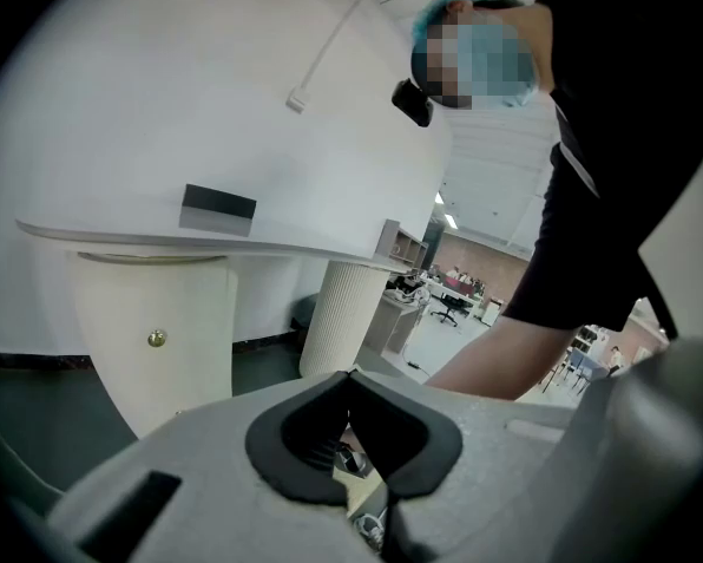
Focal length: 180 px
Question: how far between the point at (383, 167) and the point at (402, 308)
1. 21.6 in
2. 11.1 in
3. 41.8 in
4. 81.0 in
Answer: 3.

Question: Give an estimate of the distance between the point at (385, 192) and the point at (286, 146).
1. 59.5 in
2. 106.9 in
3. 33.1 in
Answer: 3.

Question: Say how far the point at (224, 384) is from the point at (248, 257).
1. 15.4 in
2. 22.5 in
Answer: 2.

Question: Do you think the point at (224, 384) or the point at (402, 308) is closer to the camera?
1. the point at (224, 384)
2. the point at (402, 308)
Answer: 1.

Question: What distance is the point at (383, 167) from the camera at?
1. 45.4 in
2. 28.1 in
3. 73.2 in
4. 118.3 in
Answer: 1.

